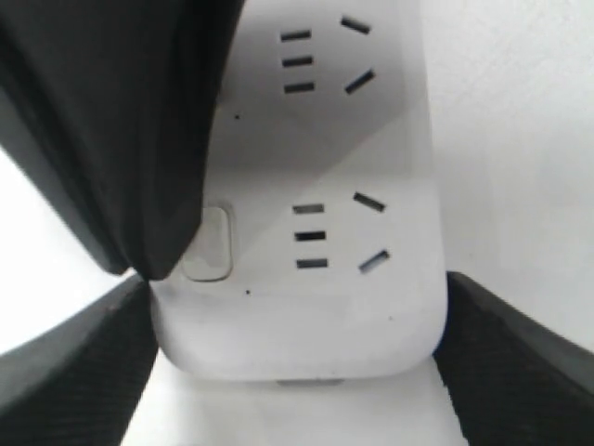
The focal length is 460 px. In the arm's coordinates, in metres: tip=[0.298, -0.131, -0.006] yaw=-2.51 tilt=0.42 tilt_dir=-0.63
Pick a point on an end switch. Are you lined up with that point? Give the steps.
End switch: at (210, 244)
Where the gripper would land: (301, 324)
Gap right in the picture ~ -0.018 m
Gap up in the picture ~ 0.022 m
Picture right, in the arm's axes = (cos(yaw), sin(yaw)) = (cos(-2.51), sin(-2.51)) = (-0.807, -0.590)
Picture up, in the arm's axes = (-sin(yaw), cos(yaw)) = (0.590, -0.807)
Move = gap right * picture right + gap up * picture up = -0.018 * (-0.807, -0.590) + 0.022 * (0.590, -0.807) = (0.028, -0.007) m
Target = tip + move = (0.298, -0.131) + (0.028, -0.007) = (0.326, -0.138) m
Distance to move = sqrt(0.028**2 + (-0.007)**2) = 0.029 m
Lined up (within 0.02 m)? 0.029 >= 0.02, so no
